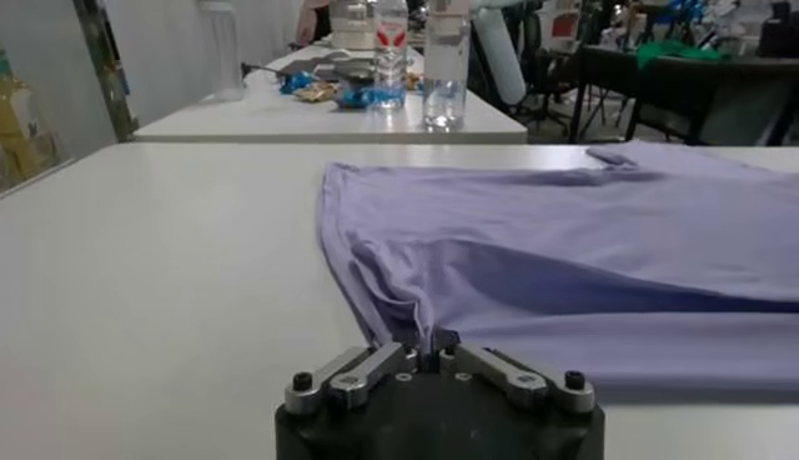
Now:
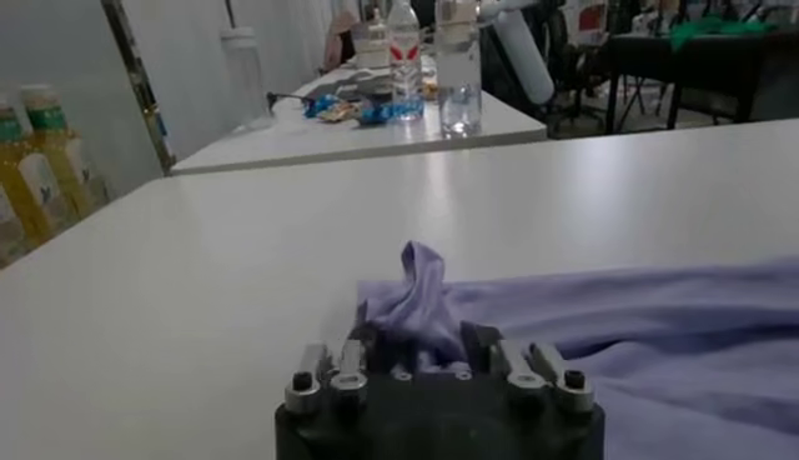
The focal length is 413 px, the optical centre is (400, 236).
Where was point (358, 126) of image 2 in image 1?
[337, 109]
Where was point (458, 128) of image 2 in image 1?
[441, 121]
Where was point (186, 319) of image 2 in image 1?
[159, 301]
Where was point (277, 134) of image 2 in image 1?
[250, 108]
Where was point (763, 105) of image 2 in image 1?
[710, 130]
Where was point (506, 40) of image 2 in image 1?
[484, 37]
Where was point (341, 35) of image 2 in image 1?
[317, 10]
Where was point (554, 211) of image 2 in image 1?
[539, 216]
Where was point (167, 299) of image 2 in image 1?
[137, 277]
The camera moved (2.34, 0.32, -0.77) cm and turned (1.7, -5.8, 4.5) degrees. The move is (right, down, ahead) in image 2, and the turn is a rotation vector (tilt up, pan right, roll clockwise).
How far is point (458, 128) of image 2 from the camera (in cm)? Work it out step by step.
In image 1: (441, 121)
Lens distortion: small
Without the rotation = (441, 121) rotated by (-1.7, 5.8, -4.5) degrees = (474, 128)
Parallax in x = 474 - 458 = 16 px
Pixels from centre = 474 - 400 = 74 px
Depth = (focal length × move right - pixels from centre × move ahead) / parallax = (413 × 2.34 - 74 × (-0.77)) / 16 = (966.42 - (-56.98)) / 16 = 1023.4 / 16 = 64.0 cm
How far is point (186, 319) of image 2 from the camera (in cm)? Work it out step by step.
In image 1: (159, 301)
Lens distortion: small
Without the rotation = (159, 301) rotated by (-1.7, 5.8, -4.5) degrees = (217, 326)
Parallax in x = 217 - 186 = 31 px
Pixels from centre = 217 - 400 = -183 px
Depth = (focal length × move right - pixels from centre × move ahead) / parallax = (413 × 2.34 - (-183) × (-0.77)) / 31 = (966.42 - 140.91) / 31 = 825.51 / 31 = 26.6 cm
